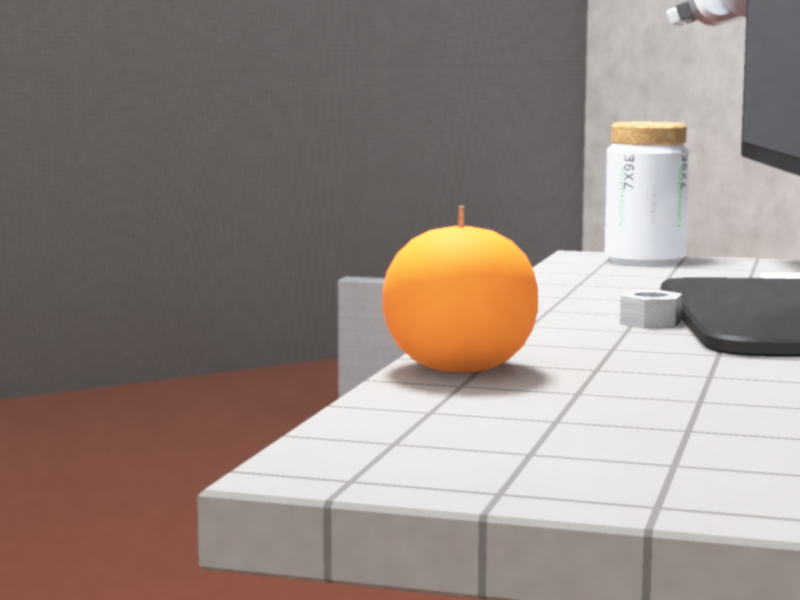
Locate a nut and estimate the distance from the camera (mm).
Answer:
(650, 309), 836 mm

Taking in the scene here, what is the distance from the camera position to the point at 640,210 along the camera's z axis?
42.54 inches

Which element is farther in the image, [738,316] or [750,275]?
[750,275]

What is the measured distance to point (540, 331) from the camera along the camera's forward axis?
828 millimetres

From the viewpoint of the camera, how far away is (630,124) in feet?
3.549

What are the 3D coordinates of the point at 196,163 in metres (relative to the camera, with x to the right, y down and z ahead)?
(-0.586, -0.393, 4.243)

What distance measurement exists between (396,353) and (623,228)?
9.242ft

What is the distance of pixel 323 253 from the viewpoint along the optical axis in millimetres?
4515

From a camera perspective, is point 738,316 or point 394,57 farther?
point 394,57

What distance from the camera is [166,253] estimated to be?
4.230 meters

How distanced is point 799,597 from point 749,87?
2.203ft

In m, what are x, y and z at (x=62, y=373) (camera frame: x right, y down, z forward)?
(-0.942, 0.205, 4.108)

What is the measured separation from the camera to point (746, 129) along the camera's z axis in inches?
42.74

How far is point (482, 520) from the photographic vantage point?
0.492 meters

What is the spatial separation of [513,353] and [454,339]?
0.122 ft

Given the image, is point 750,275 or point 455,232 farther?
point 750,275

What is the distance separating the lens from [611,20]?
190.99 inches

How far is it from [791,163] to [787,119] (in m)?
0.031
